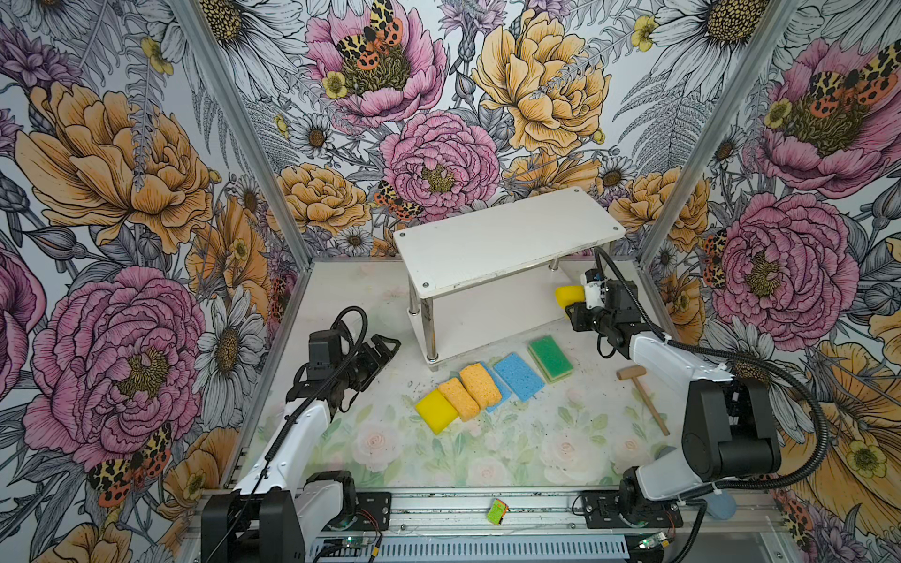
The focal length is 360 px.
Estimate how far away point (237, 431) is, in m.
0.90
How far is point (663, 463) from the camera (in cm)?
59.0
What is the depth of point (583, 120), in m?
0.93
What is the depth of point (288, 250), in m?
1.19
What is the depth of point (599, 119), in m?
0.93
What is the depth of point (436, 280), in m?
0.71
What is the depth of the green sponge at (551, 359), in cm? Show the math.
Real size ≈ 12.4 cm
Edge pixels: (539, 339), (563, 379)
Size in pixels = √((563 - 539)² + (379 - 339)²) = 47 px
Distance = focal length · real size / size in pixels = 360 · 12.4 / 47 = 95.0 cm
